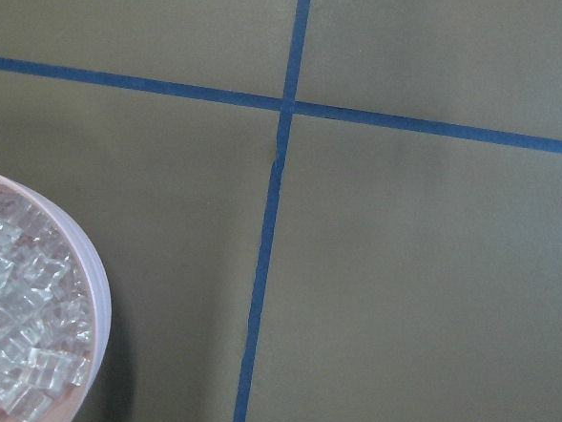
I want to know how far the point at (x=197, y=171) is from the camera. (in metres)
Looks like 0.358 m.
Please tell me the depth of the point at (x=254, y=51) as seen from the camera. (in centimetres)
About 35.4 cm from the camera.
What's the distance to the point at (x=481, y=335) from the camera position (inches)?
That's 14.1 in.
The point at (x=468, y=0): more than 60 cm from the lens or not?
No.
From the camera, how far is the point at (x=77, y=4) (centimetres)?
35.6 cm.
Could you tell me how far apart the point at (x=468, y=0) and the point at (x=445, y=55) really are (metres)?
They're about 0.048 m apart.
